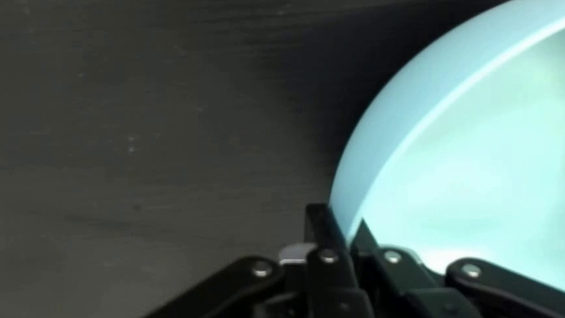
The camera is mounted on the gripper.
Pick the farther one: the bowl at (508, 143) or pixel (76, 2).
A) pixel (76, 2)
B) the bowl at (508, 143)
B)
Pick the farther one: pixel (235, 239) or pixel (109, 141).
A) pixel (109, 141)
B) pixel (235, 239)
B)
Pick the farther one: pixel (325, 152) or pixel (497, 277).
A) pixel (325, 152)
B) pixel (497, 277)
A)
Pick the farther one: pixel (225, 290) or pixel (559, 257).
A) pixel (225, 290)
B) pixel (559, 257)
B)
How far from pixel (225, 290) is pixel (559, 257)?
A) 0.039 metres
B) 0.189 metres
C) 0.086 metres
B)
